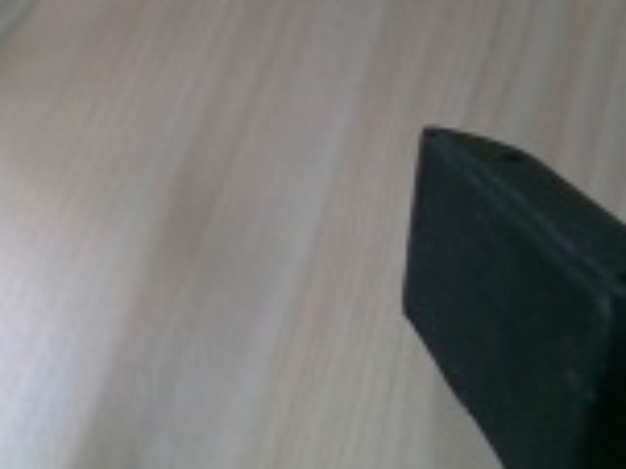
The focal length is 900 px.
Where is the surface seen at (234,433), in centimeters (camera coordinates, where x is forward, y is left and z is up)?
(16.2, 1.4, -3.4)

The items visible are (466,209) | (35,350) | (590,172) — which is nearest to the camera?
(466,209)

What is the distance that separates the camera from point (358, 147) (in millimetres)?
187

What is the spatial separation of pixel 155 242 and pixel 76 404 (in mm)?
34

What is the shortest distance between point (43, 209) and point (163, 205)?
0.93 inches

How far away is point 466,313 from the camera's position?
0.097 meters

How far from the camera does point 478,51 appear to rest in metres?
0.200

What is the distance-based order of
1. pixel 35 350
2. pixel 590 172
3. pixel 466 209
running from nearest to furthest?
pixel 466 209 < pixel 35 350 < pixel 590 172

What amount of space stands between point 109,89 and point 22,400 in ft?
0.216

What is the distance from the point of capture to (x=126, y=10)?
190mm

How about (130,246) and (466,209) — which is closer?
(466,209)

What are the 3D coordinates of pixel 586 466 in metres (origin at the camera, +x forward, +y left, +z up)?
(0.083, -0.021, -0.019)

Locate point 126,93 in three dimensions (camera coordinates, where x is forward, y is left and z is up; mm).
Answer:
(183, 39, 29)

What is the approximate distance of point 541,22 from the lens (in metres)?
0.205

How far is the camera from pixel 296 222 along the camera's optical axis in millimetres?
179

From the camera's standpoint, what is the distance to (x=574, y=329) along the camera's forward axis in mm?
81

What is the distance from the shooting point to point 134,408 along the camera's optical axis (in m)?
0.160

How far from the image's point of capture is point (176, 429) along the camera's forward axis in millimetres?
160

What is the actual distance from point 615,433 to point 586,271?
0.013 metres

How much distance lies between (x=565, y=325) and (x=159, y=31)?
130 mm

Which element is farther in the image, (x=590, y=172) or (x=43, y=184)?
(x=590, y=172)

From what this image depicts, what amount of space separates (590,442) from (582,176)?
118 millimetres
